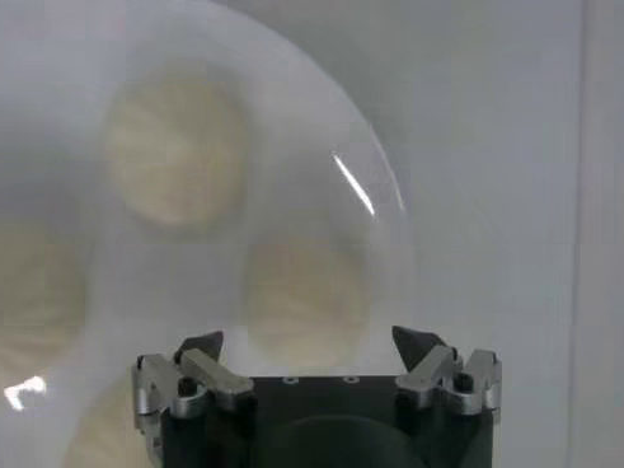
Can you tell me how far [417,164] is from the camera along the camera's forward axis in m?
0.318

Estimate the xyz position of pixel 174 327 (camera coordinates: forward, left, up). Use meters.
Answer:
(0.236, 0.079, -0.054)

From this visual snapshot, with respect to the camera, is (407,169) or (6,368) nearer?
(6,368)

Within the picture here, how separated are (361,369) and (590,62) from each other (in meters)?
0.355

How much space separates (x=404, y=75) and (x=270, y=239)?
0.163 metres

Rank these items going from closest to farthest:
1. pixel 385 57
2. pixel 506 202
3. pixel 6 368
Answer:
pixel 6 368 < pixel 385 57 < pixel 506 202

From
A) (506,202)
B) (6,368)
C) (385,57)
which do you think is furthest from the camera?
(506,202)

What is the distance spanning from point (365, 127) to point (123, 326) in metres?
0.184

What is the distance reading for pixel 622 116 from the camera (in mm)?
412

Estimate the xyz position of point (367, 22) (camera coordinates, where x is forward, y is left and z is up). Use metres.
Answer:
(0.301, -0.039, 0.150)

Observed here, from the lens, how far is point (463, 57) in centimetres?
33.8

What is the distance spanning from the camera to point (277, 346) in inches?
10.13

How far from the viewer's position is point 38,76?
0.655 ft

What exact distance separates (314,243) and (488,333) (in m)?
0.180

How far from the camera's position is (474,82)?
0.343 metres

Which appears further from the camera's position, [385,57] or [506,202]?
[506,202]

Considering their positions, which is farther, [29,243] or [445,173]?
[445,173]

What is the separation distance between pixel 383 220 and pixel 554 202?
201 millimetres

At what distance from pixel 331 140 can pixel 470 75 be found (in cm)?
15.6

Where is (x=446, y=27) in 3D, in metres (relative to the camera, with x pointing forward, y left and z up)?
(0.332, -0.104, 0.160)

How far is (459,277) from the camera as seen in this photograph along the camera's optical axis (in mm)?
333

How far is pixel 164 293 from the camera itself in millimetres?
234

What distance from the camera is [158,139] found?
0.757 feet
